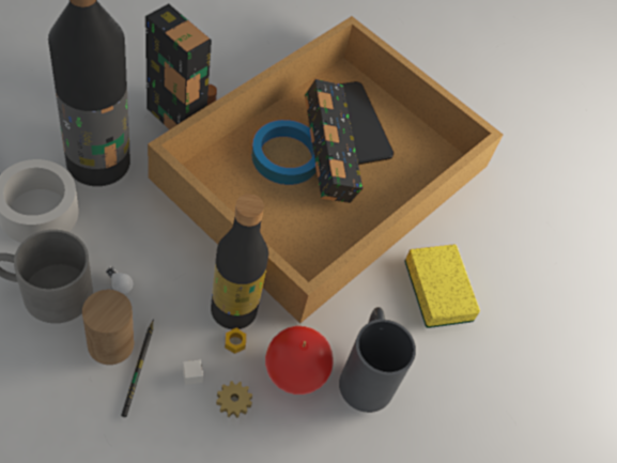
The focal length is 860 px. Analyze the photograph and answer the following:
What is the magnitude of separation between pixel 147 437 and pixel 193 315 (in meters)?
0.167

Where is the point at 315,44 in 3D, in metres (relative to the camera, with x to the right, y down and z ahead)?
(0.011, -0.277, 1.280)

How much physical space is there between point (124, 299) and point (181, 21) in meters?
0.374

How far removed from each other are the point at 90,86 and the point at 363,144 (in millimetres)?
426

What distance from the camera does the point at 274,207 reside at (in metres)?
1.195

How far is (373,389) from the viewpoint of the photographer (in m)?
0.995

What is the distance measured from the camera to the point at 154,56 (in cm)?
115.6

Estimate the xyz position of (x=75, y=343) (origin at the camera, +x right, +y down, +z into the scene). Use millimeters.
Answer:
(-283, 136, 1046)

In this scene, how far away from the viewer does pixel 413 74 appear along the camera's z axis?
1.281 metres

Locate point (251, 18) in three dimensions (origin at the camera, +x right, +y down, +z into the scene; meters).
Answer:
(-0.092, -0.344, 1.398)

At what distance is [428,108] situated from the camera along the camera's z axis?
1299 millimetres

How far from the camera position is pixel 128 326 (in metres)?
0.988

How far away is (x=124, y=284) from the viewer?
107.3 centimetres

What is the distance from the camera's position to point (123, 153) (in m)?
1.152

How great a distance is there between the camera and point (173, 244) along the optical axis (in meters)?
1.143

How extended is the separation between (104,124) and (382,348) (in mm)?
441

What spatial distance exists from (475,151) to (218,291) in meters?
0.427

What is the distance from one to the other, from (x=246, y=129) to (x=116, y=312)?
394 millimetres
